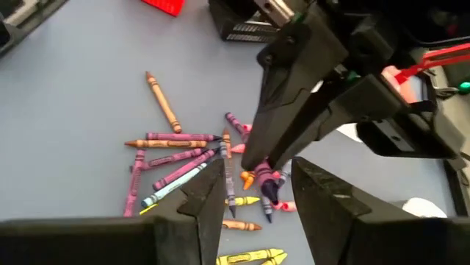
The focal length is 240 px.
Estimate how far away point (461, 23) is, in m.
0.106
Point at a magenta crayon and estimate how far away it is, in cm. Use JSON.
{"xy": [208, 154], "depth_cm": 28.7}
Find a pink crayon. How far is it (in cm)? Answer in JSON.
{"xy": [150, 135], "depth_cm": 27.0}
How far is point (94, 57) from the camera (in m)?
0.291
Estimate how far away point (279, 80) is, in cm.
13.5
